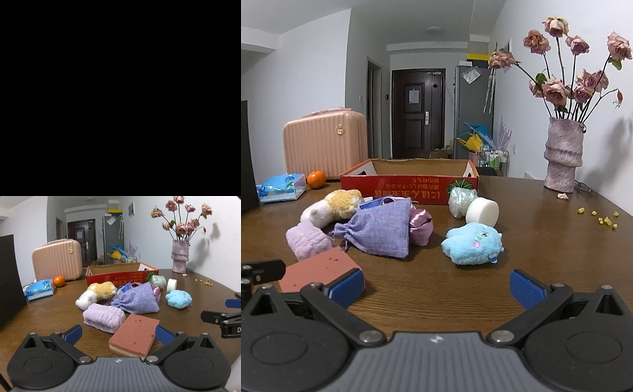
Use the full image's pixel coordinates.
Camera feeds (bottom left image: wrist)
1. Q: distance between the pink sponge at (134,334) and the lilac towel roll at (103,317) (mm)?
distance from the pink sponge at (134,334) to the lilac towel roll at (103,317) is roughly 71 mm
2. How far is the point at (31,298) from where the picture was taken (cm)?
Measured from the camera, the point at (31,298) is 40.5 cm away.
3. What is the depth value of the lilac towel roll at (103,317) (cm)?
In this image, the depth of the lilac towel roll at (103,317) is roughly 23.2 cm.
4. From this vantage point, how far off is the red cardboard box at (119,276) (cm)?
The distance from the camera to the red cardboard box at (119,276) is 47.9 cm.
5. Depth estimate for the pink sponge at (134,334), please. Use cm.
The estimated depth of the pink sponge at (134,334) from the camera is 20.4 cm.
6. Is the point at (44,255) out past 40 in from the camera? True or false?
false
